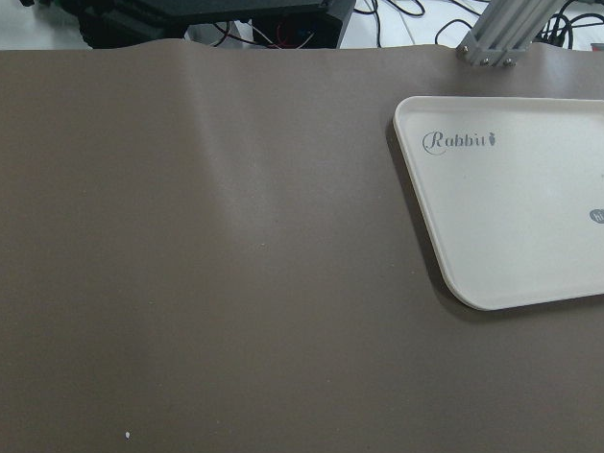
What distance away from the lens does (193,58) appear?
42.2cm

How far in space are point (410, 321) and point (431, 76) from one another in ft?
0.913

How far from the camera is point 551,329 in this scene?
1.233 feet

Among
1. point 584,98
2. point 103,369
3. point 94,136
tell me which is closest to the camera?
point 103,369

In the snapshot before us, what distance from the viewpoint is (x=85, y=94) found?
378mm

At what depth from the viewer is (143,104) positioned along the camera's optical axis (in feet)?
1.269

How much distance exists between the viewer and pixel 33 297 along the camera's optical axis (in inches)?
11.72

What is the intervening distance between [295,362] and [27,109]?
0.292m

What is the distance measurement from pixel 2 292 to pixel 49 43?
0.361 metres

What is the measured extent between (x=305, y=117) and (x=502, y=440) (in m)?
0.311

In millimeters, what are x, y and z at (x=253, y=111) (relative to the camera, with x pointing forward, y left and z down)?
(410, 45, -105)

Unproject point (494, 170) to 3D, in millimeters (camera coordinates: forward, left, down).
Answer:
(442, -190, -56)

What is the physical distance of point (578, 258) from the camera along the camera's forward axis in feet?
1.361

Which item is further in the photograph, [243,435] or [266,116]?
[266,116]

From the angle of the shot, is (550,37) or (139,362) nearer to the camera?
(139,362)

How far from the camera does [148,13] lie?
418mm

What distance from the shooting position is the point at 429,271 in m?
0.375

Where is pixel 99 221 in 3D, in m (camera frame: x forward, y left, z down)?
(0.331, 0.150, -0.004)

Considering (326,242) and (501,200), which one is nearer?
(326,242)

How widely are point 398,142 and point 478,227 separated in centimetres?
10.9

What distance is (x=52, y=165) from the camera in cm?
34.3

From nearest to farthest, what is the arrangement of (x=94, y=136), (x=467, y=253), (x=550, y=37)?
(x=94, y=136)
(x=467, y=253)
(x=550, y=37)

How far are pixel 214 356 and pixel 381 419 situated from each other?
125mm
